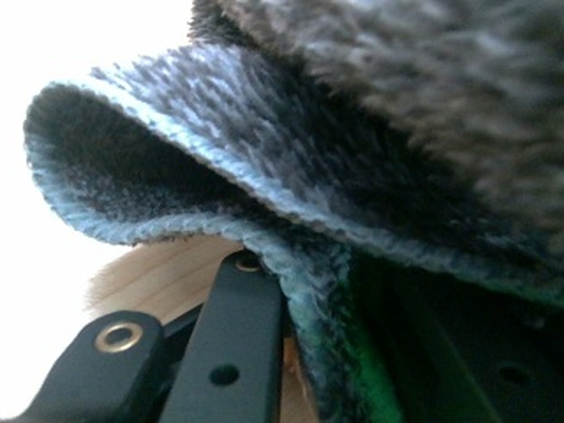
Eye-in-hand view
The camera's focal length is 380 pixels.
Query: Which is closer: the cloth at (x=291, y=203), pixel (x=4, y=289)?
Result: It looks like the cloth at (x=291, y=203) is nearer.
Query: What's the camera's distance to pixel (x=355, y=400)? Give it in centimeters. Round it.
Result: It's roughly 7 centimeters from the lens.
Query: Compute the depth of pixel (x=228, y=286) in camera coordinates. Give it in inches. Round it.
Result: Roughly 3 inches.
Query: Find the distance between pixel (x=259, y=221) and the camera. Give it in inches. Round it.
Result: Roughly 3 inches from the viewpoint.
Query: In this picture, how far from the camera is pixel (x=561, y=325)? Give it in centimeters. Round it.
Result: 6 centimeters from the camera.
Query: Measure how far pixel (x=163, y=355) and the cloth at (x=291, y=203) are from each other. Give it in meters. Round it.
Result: Looks like 0.03 meters.
